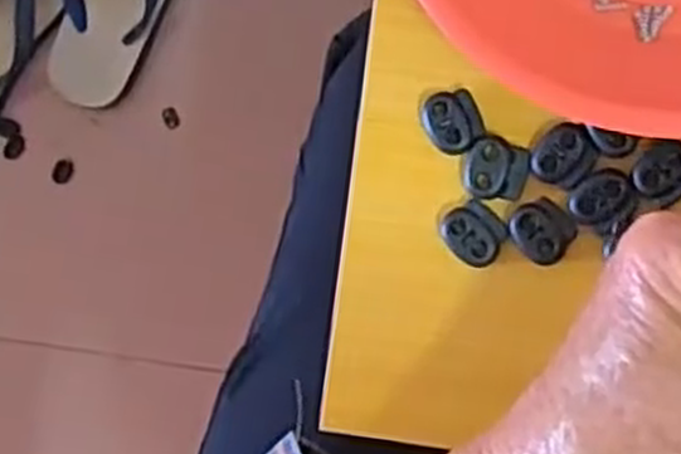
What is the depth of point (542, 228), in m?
0.337
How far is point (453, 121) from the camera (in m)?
0.344
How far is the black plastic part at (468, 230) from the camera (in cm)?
34.4
